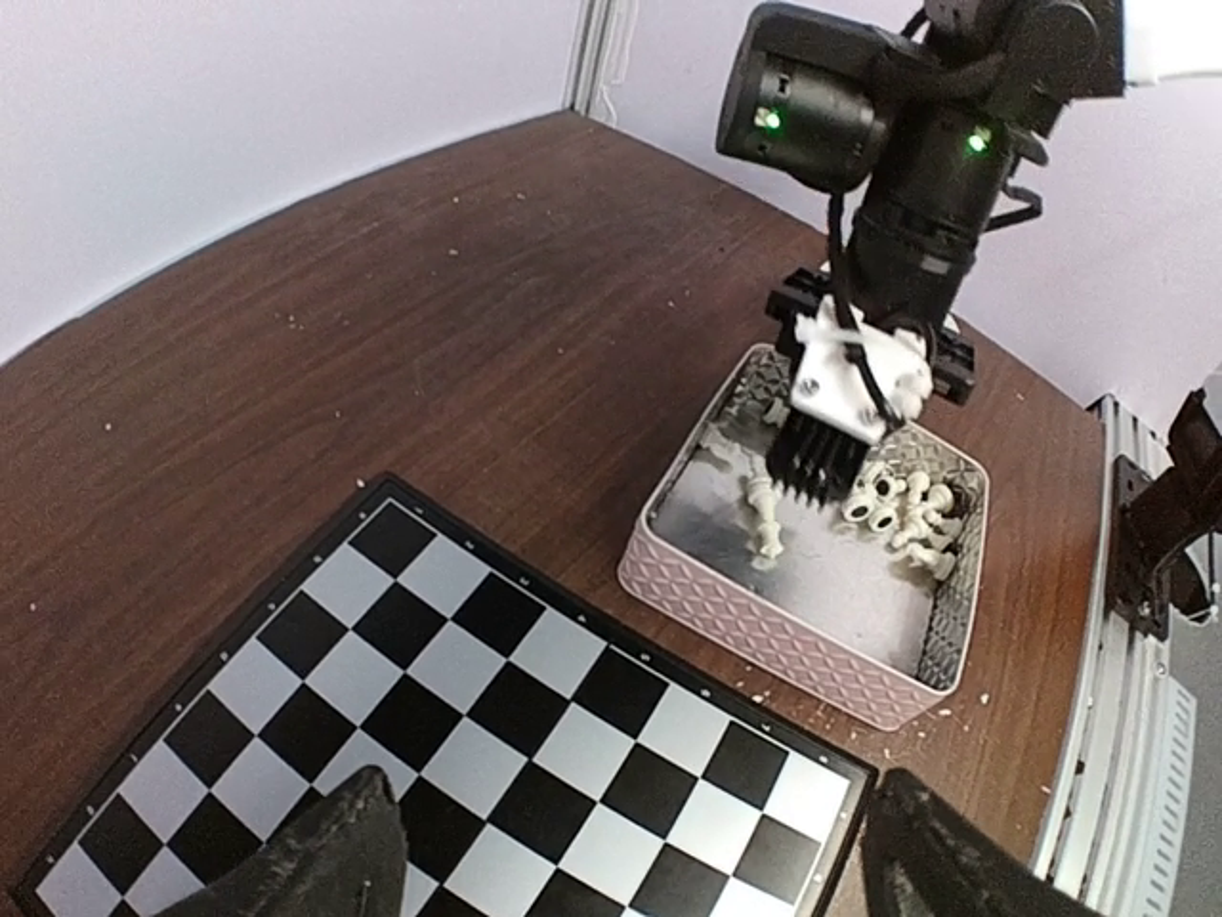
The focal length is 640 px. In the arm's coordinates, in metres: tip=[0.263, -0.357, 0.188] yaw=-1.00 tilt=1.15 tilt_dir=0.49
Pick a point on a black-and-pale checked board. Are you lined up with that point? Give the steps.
Black-and-pale checked board: pixel (575, 772)
Where the gripper would land if lowered straight down: (557, 884)
Error right in the image ≈ 0.005 m
Error up in the image ≈ 0.047 m
Image right, in the arm's axes = (cos(yaw), sin(yaw)) = (cos(-1.00), sin(-1.00)) = (0.540, -0.841)
Image up, in the arm's axes = (-sin(yaw), cos(yaw)) = (0.841, 0.540)
Move = error right × image right + error up × image up = 0.005 × (0.540, -0.841) + 0.047 × (0.841, 0.540) = (0.042, 0.021) m
New position = tip + move = (0.263, -0.357) + (0.042, 0.021) = (0.305, -0.336) m
Distance to move = √(0.042² + 0.021²) = 0.047 m
Lined up (within 0.02 m)? 0.047 ≥ 0.02, so no
